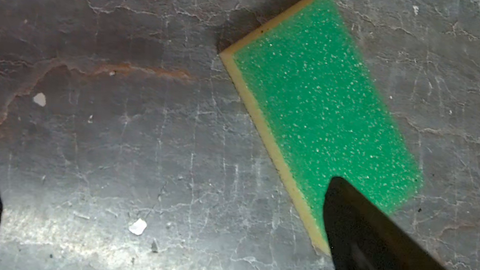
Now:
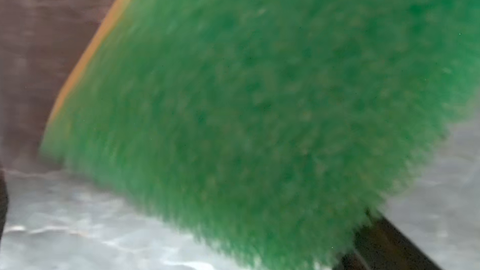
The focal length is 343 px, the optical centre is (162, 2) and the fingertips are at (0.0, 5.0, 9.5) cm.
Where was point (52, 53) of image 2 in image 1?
[173, 136]
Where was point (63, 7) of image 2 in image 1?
[179, 112]
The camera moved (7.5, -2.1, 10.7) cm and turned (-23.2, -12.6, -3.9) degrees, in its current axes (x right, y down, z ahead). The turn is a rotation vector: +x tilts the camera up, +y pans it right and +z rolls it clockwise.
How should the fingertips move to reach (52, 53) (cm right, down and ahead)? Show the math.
Match in image 1: (173, 136)
Lens distortion: small
With the camera's turn undone = (173, 136) rotated by (23.2, 12.6, 3.9) degrees = (244, -5)
Shift in x = 244 - 52 = 192 px
Pixels from centre = 244 - 162 = 82 px
Depth = (focal length * move right - pixels from centre * move ahead) / shift = (343 * 7.5 - 82 * 10.7) / 192 = (2572.5 - 877.4) / 192 = 1695.1 / 192 = 8.8 cm
Right of the camera = (x - centre x) * depth / focal length = (52 - 162) * 8.8 / 343 = -2.8 cm
Down from the camera = (y - centre y) * depth / focal length = (53 - 2) * 8.8 / 343 = 1.3 cm
From the fingertips = (right, down, depth) - fingertips = (-2.8, 1.3, 8.8) - (0.0, 5.0, 9.5) = (-2.8, -3.7, -0.7) cm
If I closed now, would that point be between the fingertips? no
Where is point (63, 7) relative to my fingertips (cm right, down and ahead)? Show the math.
Match in image 1: (179, 112)
Lens distortion: small
With the camera's turn undone = (179, 112) rotated by (23.2, 12.6, 3.9) degrees = (252, -26)
Shift in x = 252 - 63 = 189 px
Pixels from centre = 252 - 162 = 90 px
Depth = (focal length * move right - pixels from centre * move ahead) / shift = (343 * 7.5 - 90 * 10.7) / 189 = (2572.5 - 963) / 189 = 1609.5 / 189 = 8.5 cm
Right of the camera = (x - centre x) * depth / focal length = (63 - 162) * 8.5 / 343 = -2.5 cm
Down from the camera = (y - centre y) * depth / focal length = (7 - 2) * 8.5 / 343 = 0.1 cm
From the fingertips = (right, down, depth) - fingertips = (-2.5, 0.1, 8.5) - (0.0, 5.0, 9.5) = (-2.5, -4.9, -1.0) cm
If I closed now, would that point be between the fingertips? no
